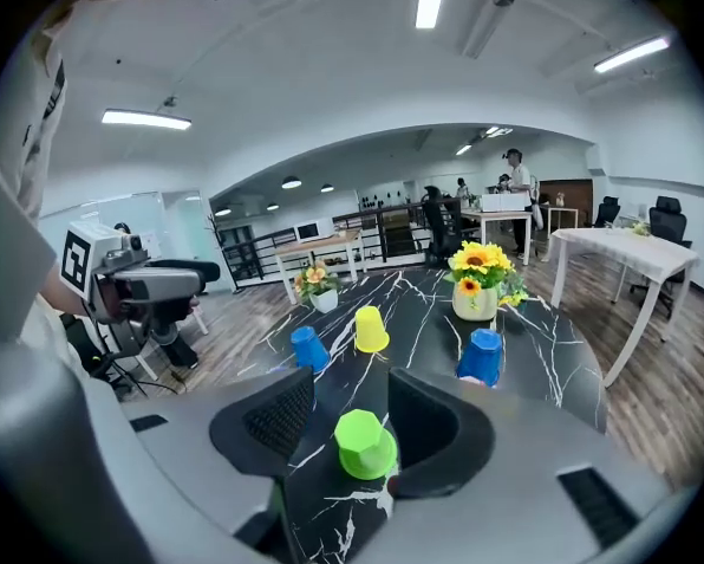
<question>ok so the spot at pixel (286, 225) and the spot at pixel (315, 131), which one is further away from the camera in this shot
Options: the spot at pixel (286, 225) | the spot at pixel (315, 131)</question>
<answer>the spot at pixel (286, 225)</answer>
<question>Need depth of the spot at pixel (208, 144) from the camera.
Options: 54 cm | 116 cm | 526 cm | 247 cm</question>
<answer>247 cm</answer>
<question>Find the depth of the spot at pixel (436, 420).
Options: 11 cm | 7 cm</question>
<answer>7 cm</answer>
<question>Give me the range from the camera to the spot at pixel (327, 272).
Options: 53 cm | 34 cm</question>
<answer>53 cm</answer>
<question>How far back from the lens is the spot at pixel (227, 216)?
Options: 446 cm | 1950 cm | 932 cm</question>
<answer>446 cm</answer>
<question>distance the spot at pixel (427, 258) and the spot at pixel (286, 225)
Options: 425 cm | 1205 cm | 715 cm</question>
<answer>425 cm</answer>
